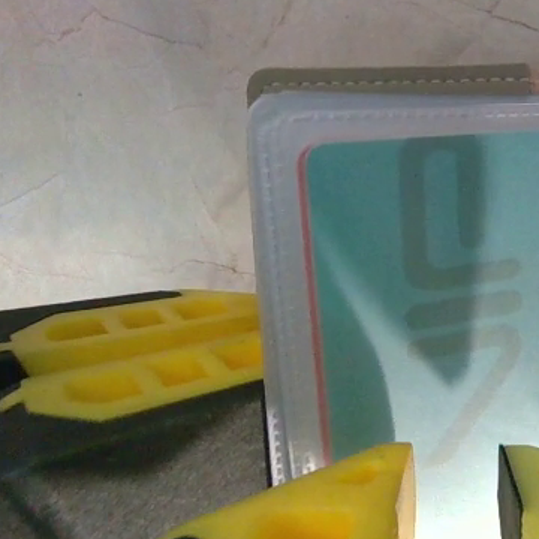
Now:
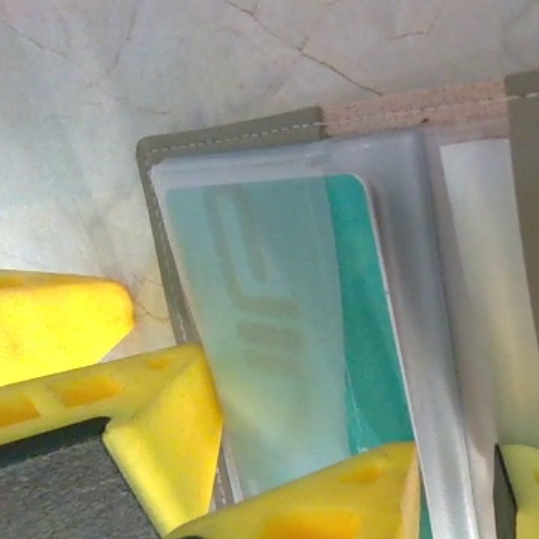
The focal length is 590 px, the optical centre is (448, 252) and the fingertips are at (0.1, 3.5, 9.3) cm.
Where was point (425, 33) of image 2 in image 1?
out of view
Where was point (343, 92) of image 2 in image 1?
[537, 46]
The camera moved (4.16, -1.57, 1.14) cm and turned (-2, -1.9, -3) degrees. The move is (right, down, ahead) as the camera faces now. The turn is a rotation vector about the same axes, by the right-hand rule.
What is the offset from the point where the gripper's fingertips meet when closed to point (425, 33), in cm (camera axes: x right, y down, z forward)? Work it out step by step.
Same point in image 1: out of view, so can't triangulate
Depth by eye ≈ 8.9 cm
Right of the camera = (x − centre x) × depth ÷ focal length = (425 − 448) × 8.9 ÷ 590 = -0.3 cm
Down from the camera = (y − centre y) × depth ÷ focal length = (33 − 252) × 8.9 ÷ 590 = -3.3 cm
From the fingertips = (right, down, depth) − fingertips = (-0.3, -3.3, 8.9) − (0.1, 3.5, 9.3) = (-0.4, -6.8, -0.4) cm
Between the fingers? no
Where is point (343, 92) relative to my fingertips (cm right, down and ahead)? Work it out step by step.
Same point in image 1: (537, 46)
Lens distortion: small
Without the rotation = (537, 46) rotated by (2, 1.9, 3) degrees = (570, 27)
Parallax in x = 570 − 343 = 227 px
Pixels from centre = 570 − 448 = 122 px
Depth = (focal length × move right − pixels from centre × move ahead) ÷ parallax = (590 × 4.16 − 122 × 1.14) ÷ 227 = (2454.4 − 139.08) ÷ 227 = 2315.32 ÷ 227 = 10.2 cm
Right of the camera = (x − centre x) × depth ÷ focal length = (343 − 448) × 10.2 ÷ 590 = -1.8 cm
Down from the camera = (y − centre y) × depth ÷ focal length = (92 − 252) × 10.2 ÷ 590 = -2.8 cm
From the fingertips = (right, down, depth) − fingertips = (-1.8, -2.8, 10.2) − (0.1, 3.5, 9.3) = (-1.9, -6.3, 0.9) cm
Between the fingers? no
